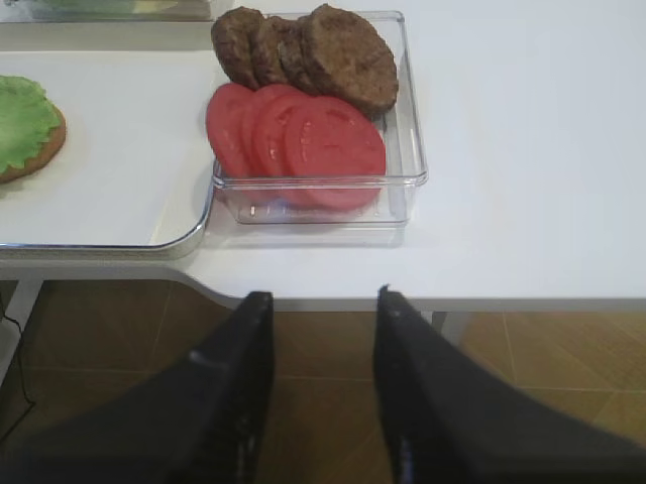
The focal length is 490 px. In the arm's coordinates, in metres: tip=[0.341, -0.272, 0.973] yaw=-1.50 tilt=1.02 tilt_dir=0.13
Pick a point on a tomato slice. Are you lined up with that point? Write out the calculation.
Tomato slice: at (330, 138)
Going straight down, the gripper lands at: (350, 462)
Error right in the image ≈ -0.006 m
Error up in the image ≈ 0.199 m
Image right, in the arm's axes = (cos(yaw), sin(yaw)) = (cos(-1.50), sin(-1.50)) = (0.071, -0.997)
Image up, in the arm's axes = (-sin(yaw), cos(yaw)) = (0.997, 0.071)
Move = error right × image right + error up × image up = -0.006 × (0.071, -0.997) + 0.199 × (0.997, 0.071) = (0.198, 0.020) m
Goal = tip + move = (0.341, -0.272) + (0.198, 0.020) = (0.539, -0.252) m
Distance to move = √(0.198² + 0.020²) = 0.199 m
Lined up (within 0.02 m)? 0.199 ≥ 0.02, so no
